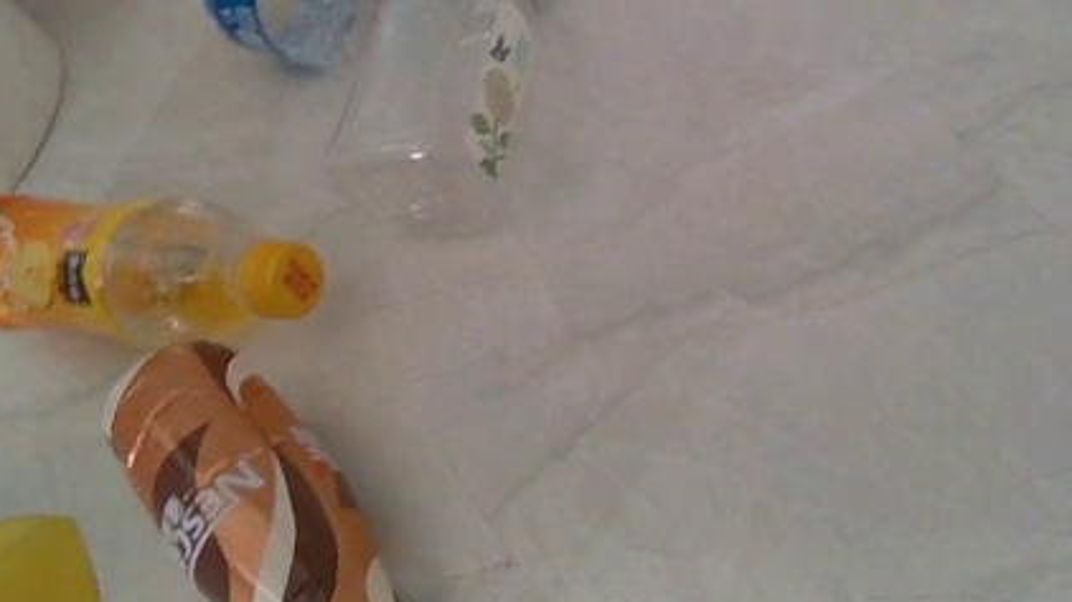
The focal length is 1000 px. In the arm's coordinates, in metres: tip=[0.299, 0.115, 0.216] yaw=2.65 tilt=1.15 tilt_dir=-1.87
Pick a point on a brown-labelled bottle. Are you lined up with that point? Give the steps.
Brown-labelled bottle: at (260, 521)
Going straight down, the gripper lands: below the picture
Gap right in the picture ≈ -0.174 m
Gap up in the picture ≈ 0.076 m
Picture right, in the arm's axes = (cos(yaw), sin(yaw)) = (cos(2.65), sin(2.65)) = (-0.882, 0.472)
Picture up, in the arm's axes = (-sin(yaw), cos(yaw)) = (-0.472, -0.882)
Move = gap right × picture right + gap up × picture up = -0.174 × (-0.882, 0.472) + 0.076 × (-0.472, -0.882) = (0.118, -0.149) m
Target = tip + move = (0.299, 0.115) + (0.118, -0.149) = (0.417, -0.034) m
Distance to move = √(0.118² + (-0.149)²) = 0.190 m
Lined up (within 0.02 m)? 0.190 ≥ 0.02, so no
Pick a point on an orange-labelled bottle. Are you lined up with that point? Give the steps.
Orange-labelled bottle: at (80, 273)
Going straight down, the gripper lands: below the picture
Gap right in the picture ≈ -0.284 m
Gap up in the picture ≈ 0.189 m
Picture right, in the arm's axes = (cos(yaw), sin(yaw)) = (cos(2.65), sin(2.65)) = (-0.882, 0.472)
Picture up, in the arm's axes = (-sin(yaw), cos(yaw)) = (-0.472, -0.882)
Move = gap right × picture right + gap up × picture up = -0.284 × (-0.882, 0.472) + 0.189 × (-0.472, -0.882) = (0.161, -0.301) m
Target = tip + move = (0.299, 0.115) + (0.161, -0.301) = (0.460, -0.186) m
Distance to move = √(0.161² + (-0.301)²) = 0.341 m
Lined up (within 0.02 m)? 0.341 ≥ 0.02, so no
